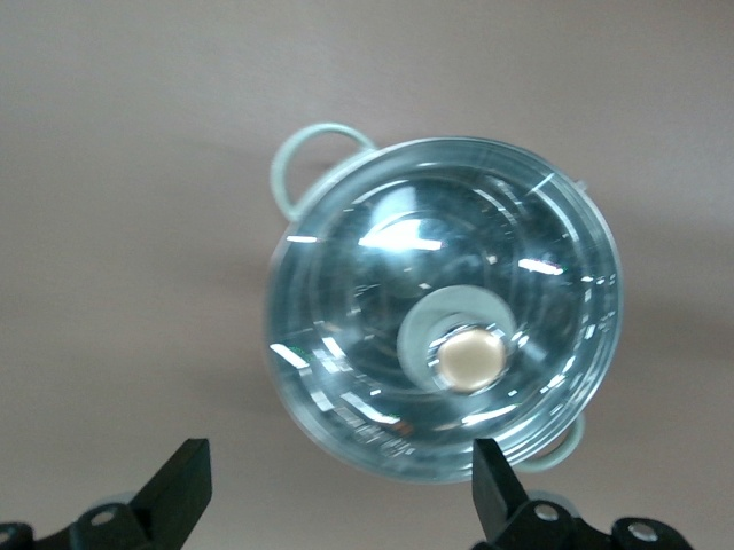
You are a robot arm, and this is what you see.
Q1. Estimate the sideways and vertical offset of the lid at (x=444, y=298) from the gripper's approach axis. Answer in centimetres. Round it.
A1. 5 cm to the right, 4 cm up

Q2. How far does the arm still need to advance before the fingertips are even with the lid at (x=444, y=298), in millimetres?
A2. about 100 mm

